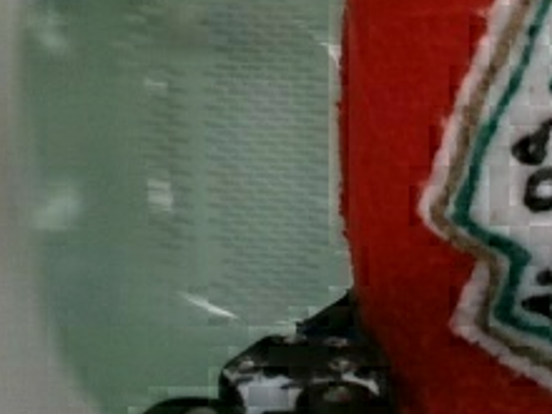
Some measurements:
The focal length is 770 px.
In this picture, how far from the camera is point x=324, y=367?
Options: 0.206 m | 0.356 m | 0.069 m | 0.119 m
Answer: 0.119 m
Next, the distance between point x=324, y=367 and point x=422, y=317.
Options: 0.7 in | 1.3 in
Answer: 0.7 in
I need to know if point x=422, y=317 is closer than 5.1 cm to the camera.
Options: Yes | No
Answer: No
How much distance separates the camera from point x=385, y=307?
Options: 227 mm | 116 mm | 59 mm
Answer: 116 mm
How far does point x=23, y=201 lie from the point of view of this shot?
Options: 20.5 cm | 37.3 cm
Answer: 37.3 cm
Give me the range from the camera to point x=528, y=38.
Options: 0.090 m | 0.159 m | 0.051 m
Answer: 0.090 m
